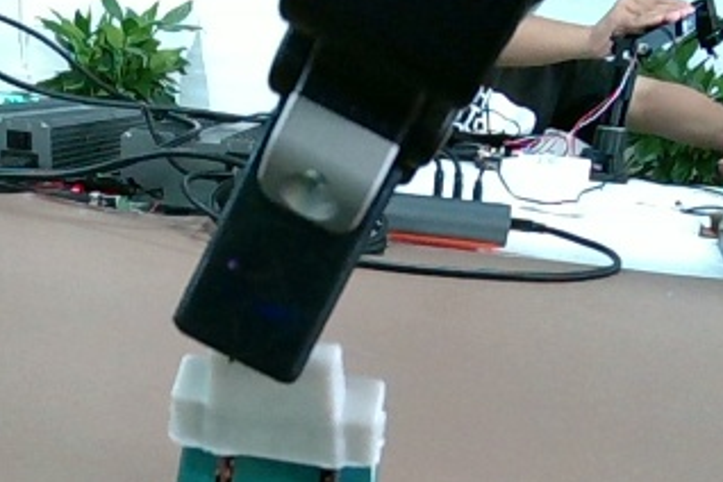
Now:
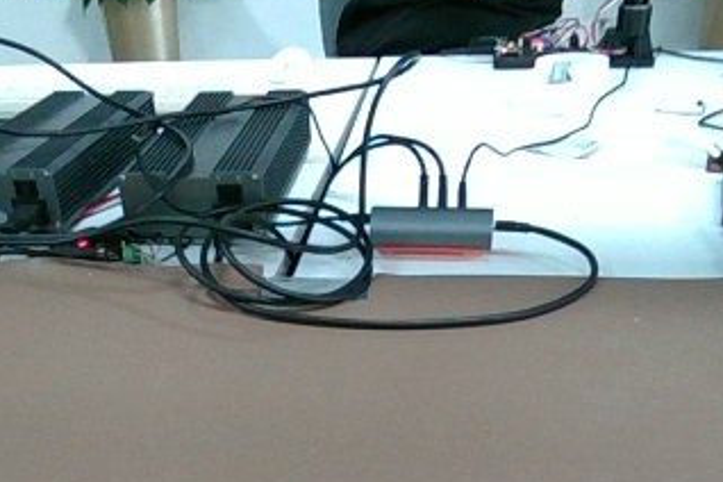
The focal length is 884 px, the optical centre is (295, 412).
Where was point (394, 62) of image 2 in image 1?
hidden
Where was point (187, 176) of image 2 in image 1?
[195, 141]
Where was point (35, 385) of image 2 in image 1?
[17, 266]
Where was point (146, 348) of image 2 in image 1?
[145, 257]
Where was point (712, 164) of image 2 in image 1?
[705, 231]
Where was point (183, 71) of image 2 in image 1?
hidden
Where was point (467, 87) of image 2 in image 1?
hidden
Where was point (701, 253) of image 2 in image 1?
[713, 274]
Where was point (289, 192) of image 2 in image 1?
hidden
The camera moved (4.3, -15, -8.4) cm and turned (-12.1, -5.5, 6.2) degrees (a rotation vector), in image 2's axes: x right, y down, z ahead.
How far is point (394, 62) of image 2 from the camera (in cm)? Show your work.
In image 1: hidden, so can't triangulate
Depth ≈ 120.6 cm
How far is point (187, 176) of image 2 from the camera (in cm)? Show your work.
In image 1: (195, 141)
Lens distortion: small
Without the rotation = (195, 141) rotated by (12.1, 5.5, -6.2) degrees = (233, -68)
Shift in y = -68 - 176 = -244 px
Pixels from centre = -68 - 412 = -480 px
Depth = (focal length × move down - pixels from centre × move ahead) / shift = (884 × (-15) - (-480) × (-8.4)) / (-244) = (-13260 - 4032) / (-244) = -17292 / (-244) = 70.9 cm
